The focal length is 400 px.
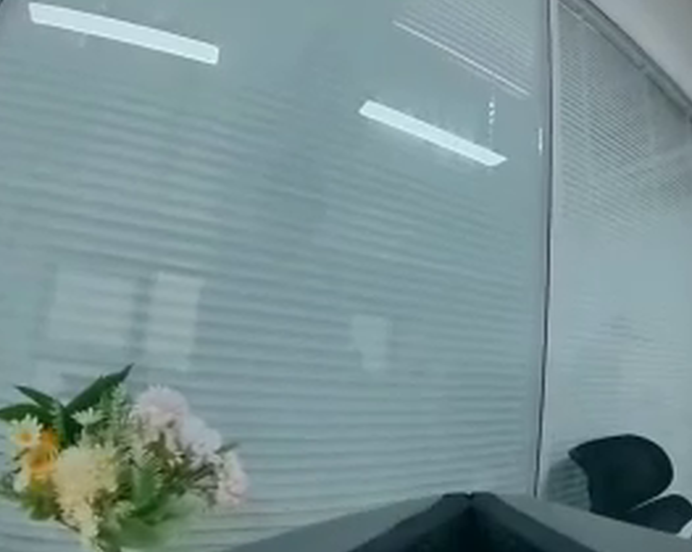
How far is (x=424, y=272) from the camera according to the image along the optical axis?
67.2cm

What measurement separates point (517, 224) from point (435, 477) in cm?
51.7

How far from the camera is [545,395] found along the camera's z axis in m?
0.707

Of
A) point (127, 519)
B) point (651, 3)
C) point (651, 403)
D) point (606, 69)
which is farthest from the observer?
point (651, 3)

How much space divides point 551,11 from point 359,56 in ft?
2.123

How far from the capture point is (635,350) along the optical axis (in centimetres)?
83.0

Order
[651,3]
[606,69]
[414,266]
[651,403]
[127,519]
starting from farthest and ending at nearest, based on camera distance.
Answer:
1. [651,3]
2. [606,69]
3. [651,403]
4. [414,266]
5. [127,519]

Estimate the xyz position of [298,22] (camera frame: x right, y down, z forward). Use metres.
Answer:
(-0.102, -0.434, 0.650)

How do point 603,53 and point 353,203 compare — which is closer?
point 353,203

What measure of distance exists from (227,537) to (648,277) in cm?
114.5

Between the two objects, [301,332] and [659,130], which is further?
[659,130]

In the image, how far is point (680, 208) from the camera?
1.013m

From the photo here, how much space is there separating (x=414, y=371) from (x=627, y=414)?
2.076 ft

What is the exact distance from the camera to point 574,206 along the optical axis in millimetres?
805

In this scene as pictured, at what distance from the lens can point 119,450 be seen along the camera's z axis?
1.105 feet

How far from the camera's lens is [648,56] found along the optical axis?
107.3cm

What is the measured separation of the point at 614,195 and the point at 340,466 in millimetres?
923

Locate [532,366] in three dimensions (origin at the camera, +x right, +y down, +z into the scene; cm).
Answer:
(36.7, 18.5, 72.0)

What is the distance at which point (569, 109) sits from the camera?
0.856 metres

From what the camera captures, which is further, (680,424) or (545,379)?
(680,424)

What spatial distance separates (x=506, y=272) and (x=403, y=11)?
22.28 inches

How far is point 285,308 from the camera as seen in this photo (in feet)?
1.966

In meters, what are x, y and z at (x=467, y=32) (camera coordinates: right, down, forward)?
(0.232, -0.538, 0.771)
